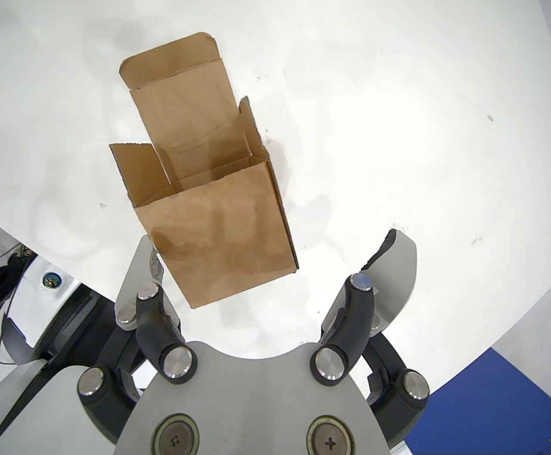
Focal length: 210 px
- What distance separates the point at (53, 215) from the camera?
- approximately 18.6 cm
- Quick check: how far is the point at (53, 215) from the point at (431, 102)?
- approximately 38.6 cm
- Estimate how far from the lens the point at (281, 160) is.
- approximately 19.6 cm
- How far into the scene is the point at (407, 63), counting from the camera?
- approximately 17.8 cm
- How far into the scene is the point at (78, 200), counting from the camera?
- approximately 18.5 cm
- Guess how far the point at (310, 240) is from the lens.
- approximately 23.1 cm
